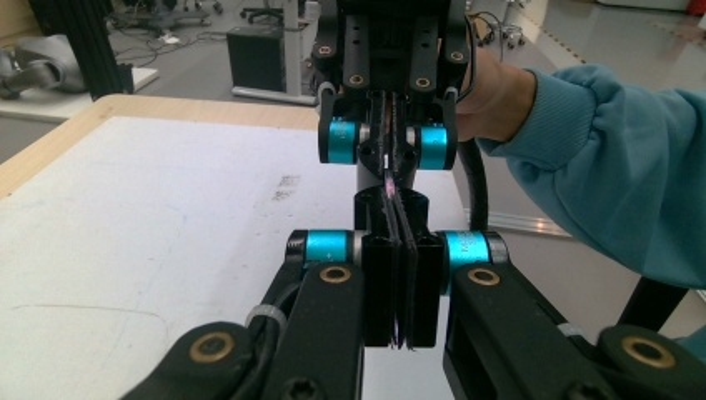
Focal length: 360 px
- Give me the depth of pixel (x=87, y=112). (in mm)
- 584mm
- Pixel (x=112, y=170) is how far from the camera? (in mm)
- 438mm
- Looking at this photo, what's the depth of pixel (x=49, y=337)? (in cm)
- 27.1cm
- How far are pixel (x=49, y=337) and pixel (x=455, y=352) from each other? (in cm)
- 32.7cm
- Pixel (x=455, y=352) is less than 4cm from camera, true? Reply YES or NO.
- NO
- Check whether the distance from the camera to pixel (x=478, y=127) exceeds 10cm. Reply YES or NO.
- YES
